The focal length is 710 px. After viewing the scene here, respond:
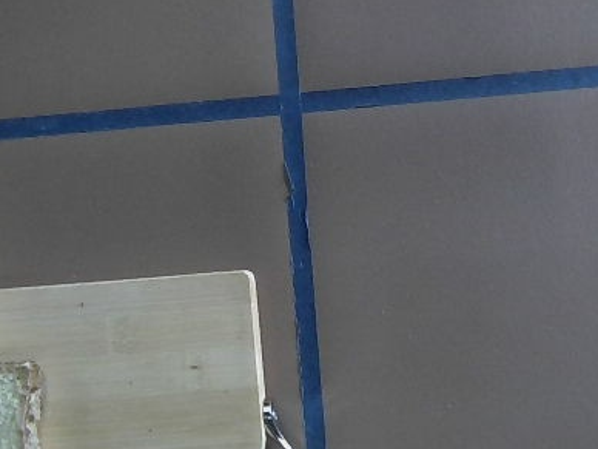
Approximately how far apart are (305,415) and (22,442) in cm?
13.4

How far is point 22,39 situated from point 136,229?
11.1 centimetres

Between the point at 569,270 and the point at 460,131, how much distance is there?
8.5 centimetres

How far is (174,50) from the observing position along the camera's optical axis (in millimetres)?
360

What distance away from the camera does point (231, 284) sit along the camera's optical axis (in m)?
0.338

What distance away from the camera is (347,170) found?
0.349m

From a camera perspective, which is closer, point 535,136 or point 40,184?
point 535,136

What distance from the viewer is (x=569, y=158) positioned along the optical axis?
33.9 centimetres

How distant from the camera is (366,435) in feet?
1.119

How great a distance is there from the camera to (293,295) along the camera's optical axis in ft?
1.142

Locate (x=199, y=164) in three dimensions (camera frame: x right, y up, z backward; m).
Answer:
(-0.049, 0.029, -0.356)

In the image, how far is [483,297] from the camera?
340 mm

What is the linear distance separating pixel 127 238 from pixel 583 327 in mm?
227

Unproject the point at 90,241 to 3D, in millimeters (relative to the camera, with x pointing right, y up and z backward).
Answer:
(-103, -9, -359)

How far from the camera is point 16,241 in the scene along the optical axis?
14.27 inches

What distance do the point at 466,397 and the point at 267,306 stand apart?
0.349ft

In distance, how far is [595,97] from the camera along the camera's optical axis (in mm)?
339

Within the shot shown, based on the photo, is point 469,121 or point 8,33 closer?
point 469,121

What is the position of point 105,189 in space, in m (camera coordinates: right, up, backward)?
(-0.096, 0.017, -0.360)

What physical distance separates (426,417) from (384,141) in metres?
0.136
